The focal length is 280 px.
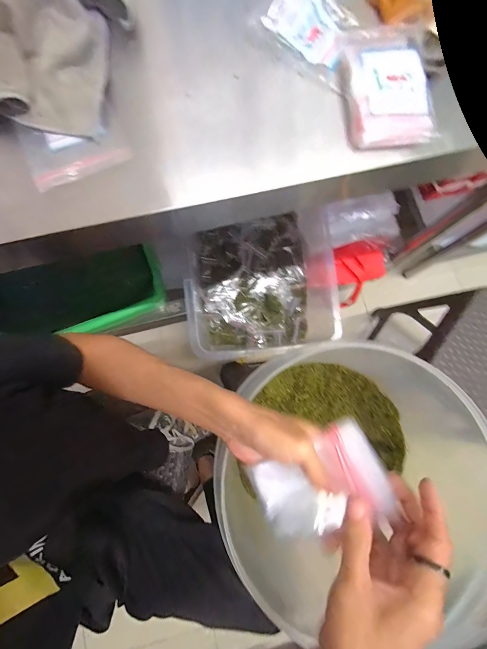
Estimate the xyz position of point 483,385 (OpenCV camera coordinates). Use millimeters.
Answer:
(514, 130, 596)

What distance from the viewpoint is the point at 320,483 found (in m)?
0.226

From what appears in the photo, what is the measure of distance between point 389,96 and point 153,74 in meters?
0.260

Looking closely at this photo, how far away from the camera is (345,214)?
0.848m

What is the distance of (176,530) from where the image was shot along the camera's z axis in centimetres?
48.9

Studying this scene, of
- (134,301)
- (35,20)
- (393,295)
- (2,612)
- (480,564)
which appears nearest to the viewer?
(2,612)

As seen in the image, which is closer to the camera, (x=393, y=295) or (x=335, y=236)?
(x=335, y=236)

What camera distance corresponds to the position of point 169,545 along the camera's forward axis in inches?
19.05

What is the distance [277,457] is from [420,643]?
12.7 cm

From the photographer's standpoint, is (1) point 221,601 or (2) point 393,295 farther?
(2) point 393,295

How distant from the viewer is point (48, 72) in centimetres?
28.0

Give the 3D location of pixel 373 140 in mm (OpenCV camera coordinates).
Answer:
(134, -191, 289)

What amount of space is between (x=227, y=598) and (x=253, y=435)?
436 millimetres

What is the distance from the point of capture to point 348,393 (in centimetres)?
45.5

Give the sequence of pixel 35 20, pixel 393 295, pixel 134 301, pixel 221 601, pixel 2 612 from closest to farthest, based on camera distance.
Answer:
pixel 2 612 → pixel 35 20 → pixel 221 601 → pixel 134 301 → pixel 393 295

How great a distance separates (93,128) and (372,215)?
0.788m

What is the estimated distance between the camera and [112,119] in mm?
297

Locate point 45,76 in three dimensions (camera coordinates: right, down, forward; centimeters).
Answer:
(-19.6, -24.5, 27.6)

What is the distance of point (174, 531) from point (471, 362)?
2.247ft

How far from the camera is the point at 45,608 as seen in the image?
257mm

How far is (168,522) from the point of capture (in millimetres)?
488

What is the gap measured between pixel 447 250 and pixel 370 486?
94.5cm
